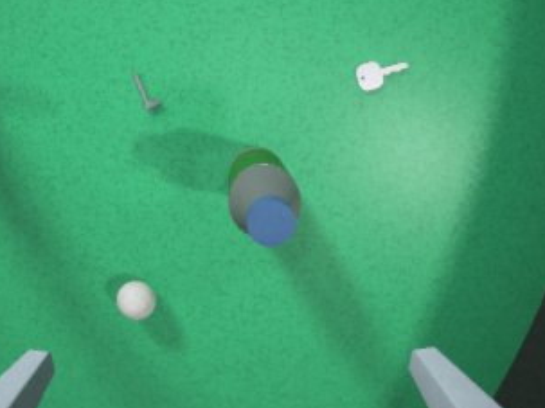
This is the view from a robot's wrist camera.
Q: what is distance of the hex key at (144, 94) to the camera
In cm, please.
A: 36.8 centimeters
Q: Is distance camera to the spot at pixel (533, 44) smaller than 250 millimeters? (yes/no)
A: no
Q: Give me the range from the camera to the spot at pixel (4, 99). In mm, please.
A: 357 millimeters
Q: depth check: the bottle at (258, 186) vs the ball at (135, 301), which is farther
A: the ball
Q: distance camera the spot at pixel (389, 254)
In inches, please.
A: 17.5 inches
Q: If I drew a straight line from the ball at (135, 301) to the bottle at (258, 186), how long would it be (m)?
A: 0.194 meters
